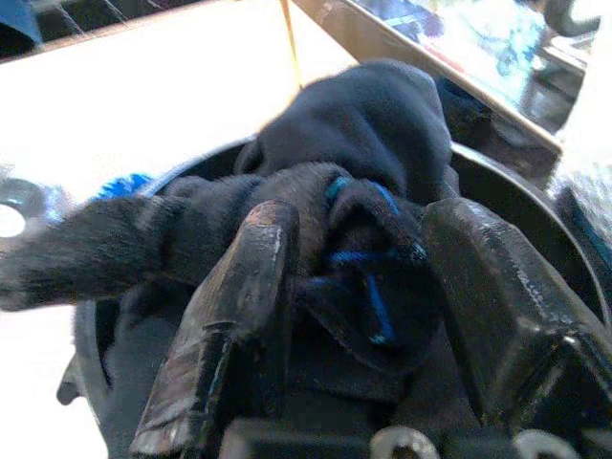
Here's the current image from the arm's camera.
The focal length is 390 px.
range to point column 387, row 299: 10.9cm.
point column 600, row 171 camera distance: 20.7cm.
depth of point column 136, row 392: 14.1cm.
depth order point column 338, row 73 vs point column 593, row 266 - farther: Point column 593, row 266.
camera-nearest of point column 44, row 264 and point column 518, row 261: Point column 518, row 261.
distance between point column 387, row 299 and point column 600, row 171: 17.4cm.
point column 518, row 261 to point column 338, row 73 straight line: 14.5cm.
